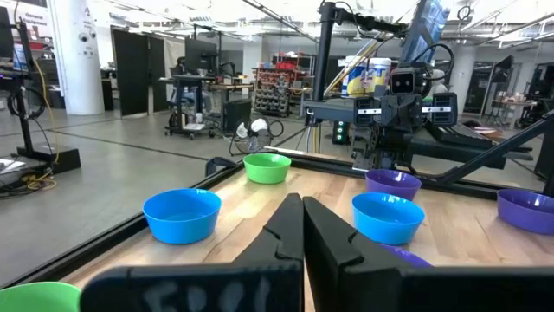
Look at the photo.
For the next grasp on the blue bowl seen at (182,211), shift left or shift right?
left

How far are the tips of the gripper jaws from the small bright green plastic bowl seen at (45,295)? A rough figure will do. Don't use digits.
twenty-nine centimetres

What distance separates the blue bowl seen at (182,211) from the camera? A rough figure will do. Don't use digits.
forty-one centimetres

